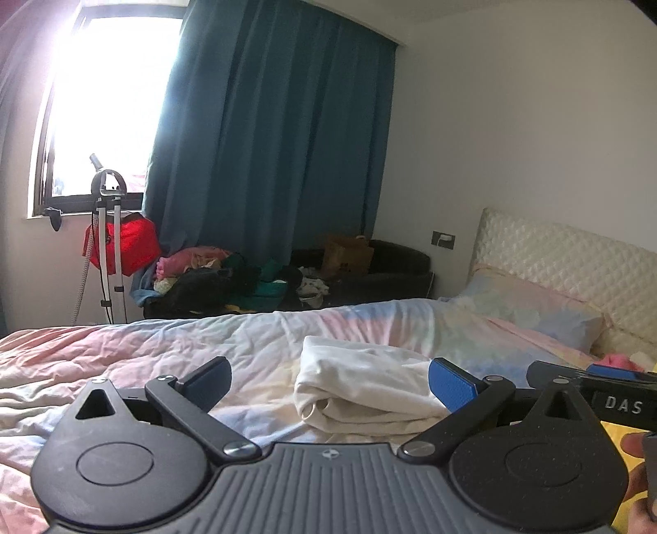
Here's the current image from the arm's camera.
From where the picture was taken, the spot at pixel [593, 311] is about 977 mm away.
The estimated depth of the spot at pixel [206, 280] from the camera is 1284 mm.
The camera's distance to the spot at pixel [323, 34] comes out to 1620 mm.
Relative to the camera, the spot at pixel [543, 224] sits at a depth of 1261 mm.
